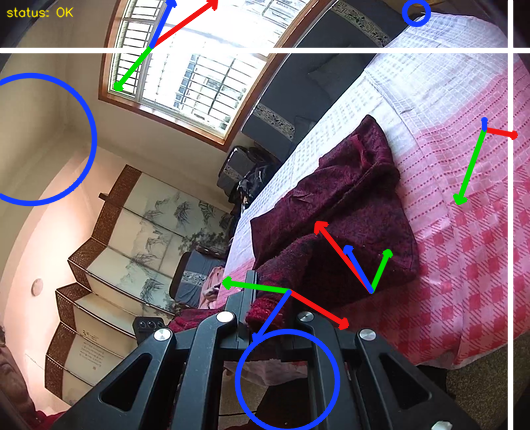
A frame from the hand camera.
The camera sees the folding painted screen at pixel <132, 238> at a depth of 1.90 m.
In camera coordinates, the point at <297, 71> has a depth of 1.01 m.
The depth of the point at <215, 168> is 2.05 m.
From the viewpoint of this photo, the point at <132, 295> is 1.63 m away.
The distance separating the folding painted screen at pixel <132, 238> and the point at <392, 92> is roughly 2.37 m.
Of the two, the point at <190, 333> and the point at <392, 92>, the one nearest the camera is the point at <190, 333>.
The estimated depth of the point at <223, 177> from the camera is 1.97 m.
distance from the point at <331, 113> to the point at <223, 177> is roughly 1.57 m
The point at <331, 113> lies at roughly 0.54 m from the camera.
